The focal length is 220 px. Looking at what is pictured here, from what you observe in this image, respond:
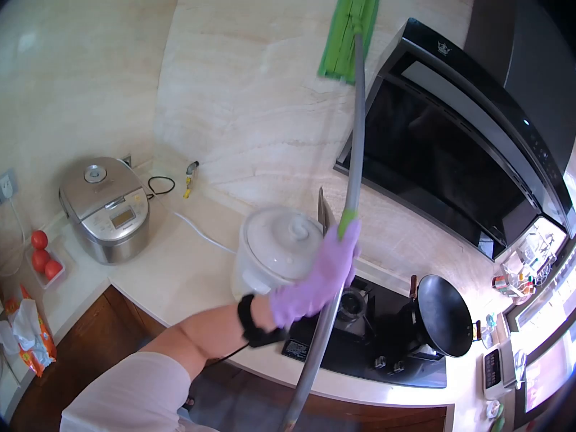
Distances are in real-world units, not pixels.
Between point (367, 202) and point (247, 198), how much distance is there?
50.4 cm

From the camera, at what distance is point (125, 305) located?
68.4 cm

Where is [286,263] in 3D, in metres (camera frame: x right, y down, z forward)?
(-0.002, 0.106, 0.494)

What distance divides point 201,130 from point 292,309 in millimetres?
814

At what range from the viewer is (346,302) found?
0.728 m

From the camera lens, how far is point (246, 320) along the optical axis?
28.4 centimetres

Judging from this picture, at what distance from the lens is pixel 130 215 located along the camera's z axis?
51.0 cm

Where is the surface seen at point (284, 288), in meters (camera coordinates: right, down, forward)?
(-0.004, 0.098, 0.288)

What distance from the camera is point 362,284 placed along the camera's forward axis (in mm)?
840

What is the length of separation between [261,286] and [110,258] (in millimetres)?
505

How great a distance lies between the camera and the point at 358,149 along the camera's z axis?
35.7 cm

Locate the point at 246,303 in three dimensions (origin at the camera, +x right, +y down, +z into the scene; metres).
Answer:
(-0.058, 0.126, 0.296)

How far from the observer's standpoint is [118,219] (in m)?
0.478

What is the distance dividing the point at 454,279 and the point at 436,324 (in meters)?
0.287

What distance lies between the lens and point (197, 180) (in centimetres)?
95.8

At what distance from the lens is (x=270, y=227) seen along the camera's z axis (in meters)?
0.549
